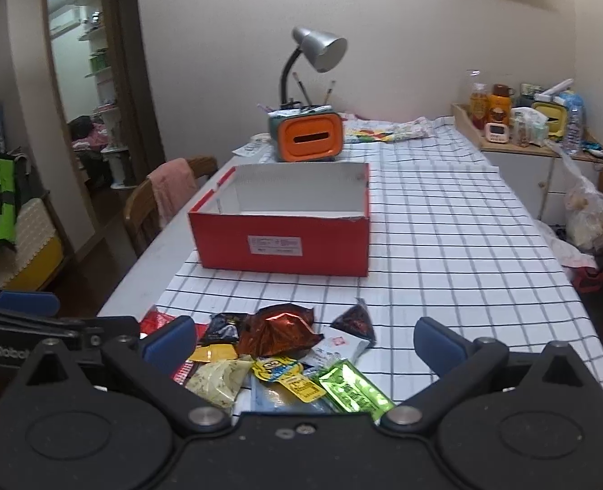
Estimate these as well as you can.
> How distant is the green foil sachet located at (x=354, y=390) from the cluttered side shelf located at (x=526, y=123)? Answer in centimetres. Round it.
104
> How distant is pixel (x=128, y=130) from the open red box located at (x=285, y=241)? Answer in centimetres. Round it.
280
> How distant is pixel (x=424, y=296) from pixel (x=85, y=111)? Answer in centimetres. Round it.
384
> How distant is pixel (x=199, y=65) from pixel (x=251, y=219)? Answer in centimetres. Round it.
106
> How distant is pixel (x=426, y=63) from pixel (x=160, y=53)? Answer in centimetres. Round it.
109
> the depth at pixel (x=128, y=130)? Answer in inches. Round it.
103
